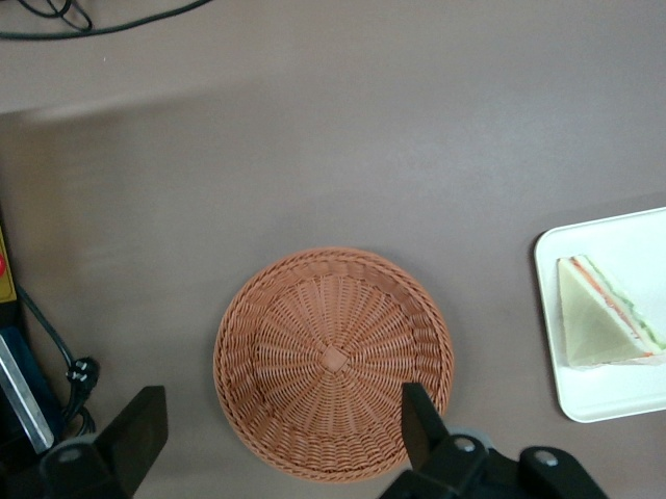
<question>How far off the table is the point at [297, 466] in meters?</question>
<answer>Approx. 0.055m</answer>
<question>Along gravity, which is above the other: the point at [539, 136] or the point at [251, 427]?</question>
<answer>The point at [251, 427]</answer>
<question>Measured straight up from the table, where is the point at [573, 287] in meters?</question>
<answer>Approx. 0.016m</answer>
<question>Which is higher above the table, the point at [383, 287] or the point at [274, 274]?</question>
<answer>The point at [274, 274]</answer>
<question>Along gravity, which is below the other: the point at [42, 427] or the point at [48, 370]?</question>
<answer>The point at [48, 370]</answer>
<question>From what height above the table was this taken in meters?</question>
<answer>Approx. 0.540m</answer>
